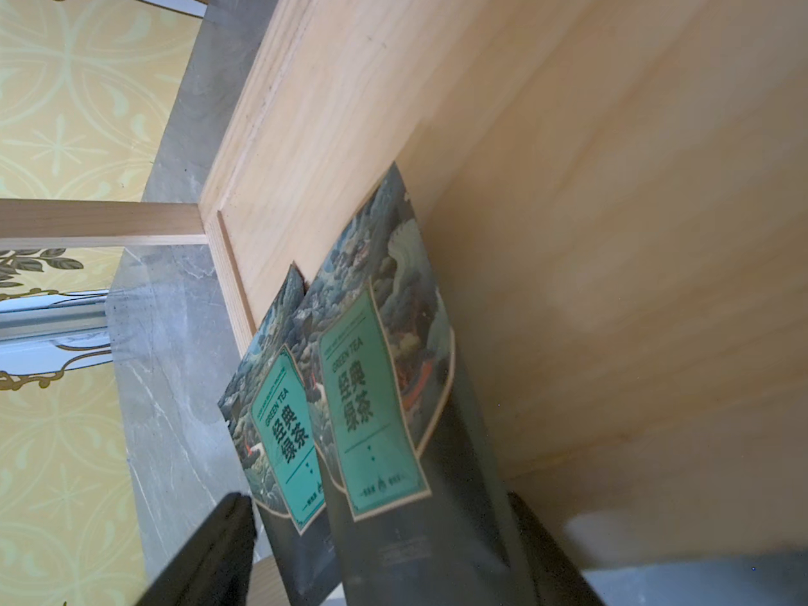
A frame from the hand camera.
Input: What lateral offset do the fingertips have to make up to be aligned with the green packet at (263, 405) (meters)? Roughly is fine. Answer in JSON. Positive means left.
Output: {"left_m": 0.04}
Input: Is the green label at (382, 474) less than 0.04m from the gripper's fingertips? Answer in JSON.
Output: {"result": true}
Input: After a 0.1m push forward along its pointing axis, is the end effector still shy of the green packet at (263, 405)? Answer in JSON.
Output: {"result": false}
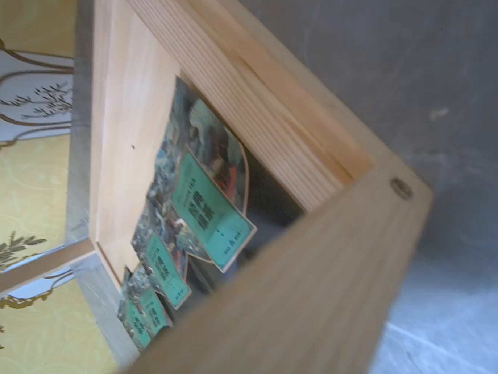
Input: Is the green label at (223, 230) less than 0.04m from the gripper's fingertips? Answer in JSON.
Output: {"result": false}
